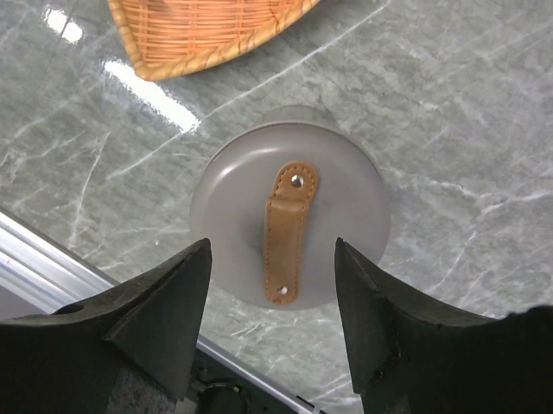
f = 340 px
[request] Does the brown leather strap at [288, 230] or the surface at [228, 351] sit farther from the camera?
A. the brown leather strap at [288, 230] B. the surface at [228, 351]
[reply] B
[request] is the surface at [95, 337] behind the surface at [15, 203] depth-wise
A. No B. Yes
[reply] A
[request] Which is nearest the camera out of the surface at [193, 273] and the surface at [151, 136]?
A. the surface at [151, 136] B. the surface at [193, 273]
[reply] B
[request] I'm checking: the surface at [407, 240] further than 500 mm from the camera?
A. No B. Yes
[reply] A
[request] Quick check: how far is the surface at [95, 337] from the brown leather strap at [288, 230]?
A. 13 mm B. 26 mm C. 105 mm D. 52 mm
[reply] C
